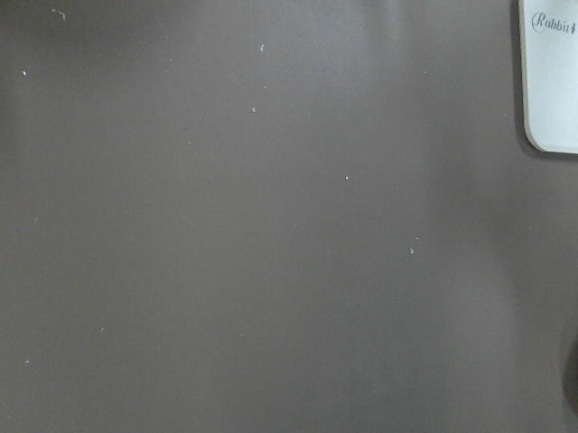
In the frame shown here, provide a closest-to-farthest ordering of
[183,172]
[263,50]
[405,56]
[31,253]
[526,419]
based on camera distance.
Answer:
[31,253], [183,172], [263,50], [405,56], [526,419]

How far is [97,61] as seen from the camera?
1.099 feet

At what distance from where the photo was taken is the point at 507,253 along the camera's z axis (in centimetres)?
50.5

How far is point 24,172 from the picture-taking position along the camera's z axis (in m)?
0.31

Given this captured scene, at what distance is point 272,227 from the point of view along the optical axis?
388mm

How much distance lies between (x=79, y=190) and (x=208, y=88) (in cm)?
13.8

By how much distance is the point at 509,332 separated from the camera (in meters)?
0.50

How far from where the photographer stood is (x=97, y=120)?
0.33 m

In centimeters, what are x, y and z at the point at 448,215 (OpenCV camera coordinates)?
(17.8, -0.4, 47.2)

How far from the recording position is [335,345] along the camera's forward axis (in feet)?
1.34

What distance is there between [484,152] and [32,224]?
0.47m

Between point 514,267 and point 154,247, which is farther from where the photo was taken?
point 514,267

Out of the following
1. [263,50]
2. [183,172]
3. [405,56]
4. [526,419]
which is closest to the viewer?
[183,172]

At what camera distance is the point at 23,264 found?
310 mm

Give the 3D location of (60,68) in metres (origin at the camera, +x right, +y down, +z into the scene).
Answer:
(-0.178, -0.117, 0.324)

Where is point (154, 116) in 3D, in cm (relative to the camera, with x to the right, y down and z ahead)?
(-11.2, -8.5, 35.1)

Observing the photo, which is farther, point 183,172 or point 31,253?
point 183,172

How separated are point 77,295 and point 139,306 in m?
0.05

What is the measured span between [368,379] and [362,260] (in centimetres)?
12.0

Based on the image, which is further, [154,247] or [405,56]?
[405,56]

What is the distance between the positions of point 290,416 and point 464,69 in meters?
0.42

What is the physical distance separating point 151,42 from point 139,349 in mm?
254

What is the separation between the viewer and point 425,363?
1.480 feet
